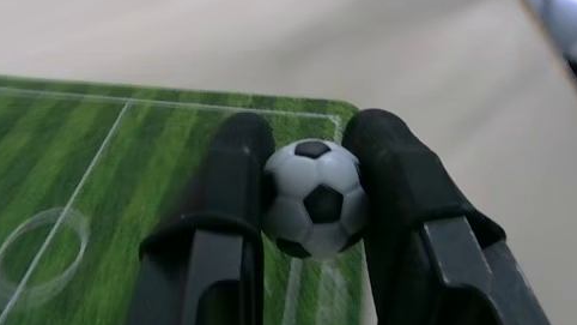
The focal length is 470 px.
- Give me the width of the soccer ball, please. Measure in centimeters. Number only.
= 1.6
- Report the depth value at the soccer ball. Measure in centimeters. Number only.
= 7.9
